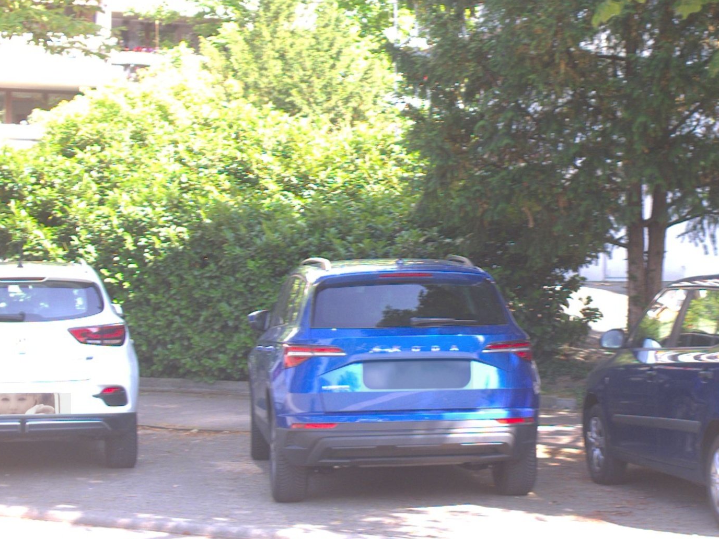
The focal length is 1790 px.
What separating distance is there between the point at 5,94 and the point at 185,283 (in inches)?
1372

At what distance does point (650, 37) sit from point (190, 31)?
150 ft

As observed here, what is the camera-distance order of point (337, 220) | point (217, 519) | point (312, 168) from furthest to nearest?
point (312, 168) > point (337, 220) > point (217, 519)

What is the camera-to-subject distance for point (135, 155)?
76.9 feet

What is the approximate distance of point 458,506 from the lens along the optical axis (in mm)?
11704

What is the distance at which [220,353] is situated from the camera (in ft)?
67.0

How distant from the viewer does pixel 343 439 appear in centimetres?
1118

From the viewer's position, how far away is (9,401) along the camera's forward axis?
1325cm

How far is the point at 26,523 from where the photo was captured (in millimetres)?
11249

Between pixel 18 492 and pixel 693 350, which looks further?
pixel 18 492

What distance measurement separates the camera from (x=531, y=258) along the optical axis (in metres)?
19.3

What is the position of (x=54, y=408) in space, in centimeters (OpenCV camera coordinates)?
(-224, 101, 1318)

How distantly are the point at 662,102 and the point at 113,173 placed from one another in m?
9.49

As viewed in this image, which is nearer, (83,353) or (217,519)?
(217,519)

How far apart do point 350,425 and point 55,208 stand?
478 inches

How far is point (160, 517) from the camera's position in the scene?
11.1 metres

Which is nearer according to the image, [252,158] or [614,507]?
[614,507]

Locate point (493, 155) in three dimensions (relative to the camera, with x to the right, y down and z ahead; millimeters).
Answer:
(1305, -1105, 17479)

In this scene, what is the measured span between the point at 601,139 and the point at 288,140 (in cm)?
865

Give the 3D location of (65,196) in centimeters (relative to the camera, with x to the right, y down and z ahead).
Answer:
(-368, -91, 2249)

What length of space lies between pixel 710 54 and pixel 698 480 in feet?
18.9

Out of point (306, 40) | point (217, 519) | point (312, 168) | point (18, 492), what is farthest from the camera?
point (306, 40)

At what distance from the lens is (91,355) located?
1340cm
